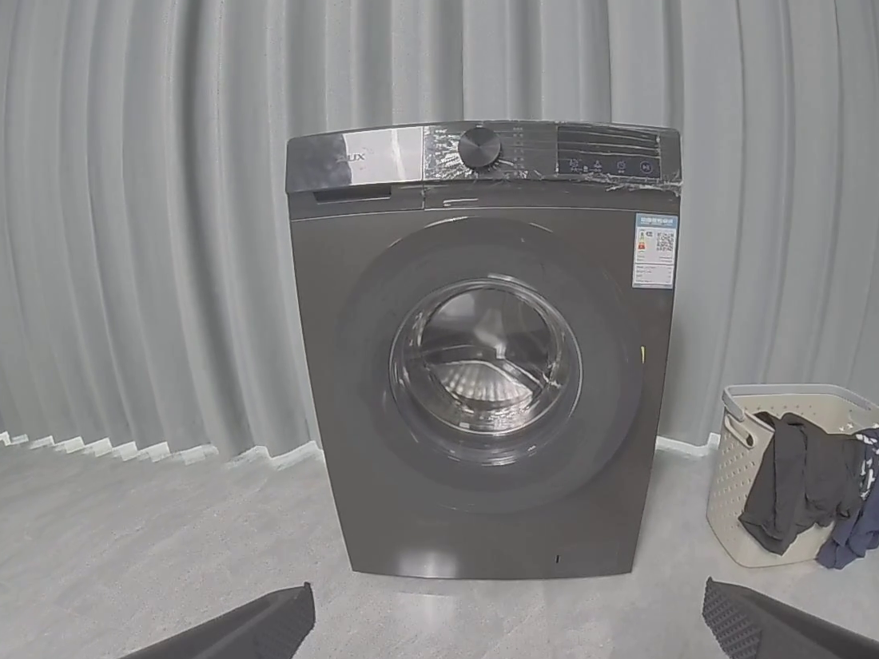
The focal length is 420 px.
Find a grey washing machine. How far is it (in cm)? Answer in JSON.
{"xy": [487, 274], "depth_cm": 57.5}
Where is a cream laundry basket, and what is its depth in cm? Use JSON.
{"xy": [838, 410], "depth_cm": 87.4}
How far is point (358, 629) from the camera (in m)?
0.692
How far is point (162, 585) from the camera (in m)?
0.729
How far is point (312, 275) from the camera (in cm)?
59.9
